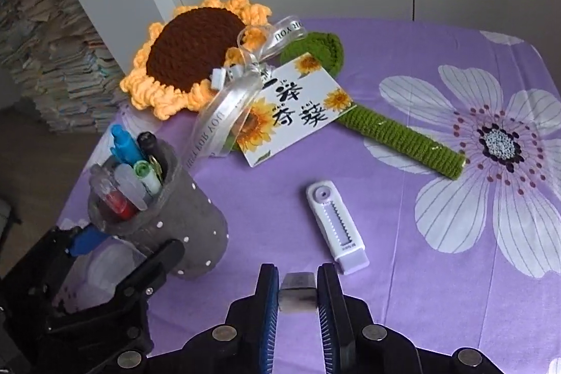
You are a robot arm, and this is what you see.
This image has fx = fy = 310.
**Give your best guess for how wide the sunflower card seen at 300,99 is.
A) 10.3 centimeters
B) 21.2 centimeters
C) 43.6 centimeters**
A) 10.3 centimeters

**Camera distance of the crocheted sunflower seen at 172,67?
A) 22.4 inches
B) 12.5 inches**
B) 12.5 inches

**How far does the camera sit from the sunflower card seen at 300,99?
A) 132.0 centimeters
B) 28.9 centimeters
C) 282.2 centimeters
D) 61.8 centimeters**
B) 28.9 centimeters

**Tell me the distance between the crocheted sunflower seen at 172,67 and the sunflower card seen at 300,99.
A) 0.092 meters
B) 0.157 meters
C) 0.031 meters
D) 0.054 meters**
B) 0.157 meters

